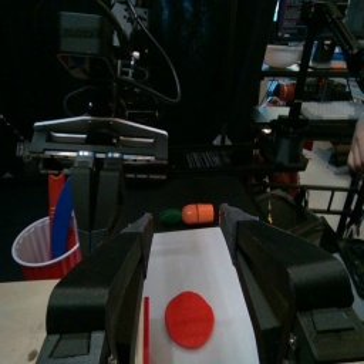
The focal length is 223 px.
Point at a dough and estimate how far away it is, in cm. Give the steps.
Pixel: (188, 317)
Opposite edges: (165, 320), (214, 320)
Size in the image = 214 - 165 = 49 px
Real size ≈ 7.6 cm
Depth = focal length × real size / size in the image = 223 × 7.6 / 49 = 34.6 cm
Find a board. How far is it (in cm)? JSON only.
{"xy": [214, 278], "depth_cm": 41.8}
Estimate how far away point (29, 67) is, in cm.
76.9
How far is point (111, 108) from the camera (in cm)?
24.8
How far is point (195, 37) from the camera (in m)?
0.837
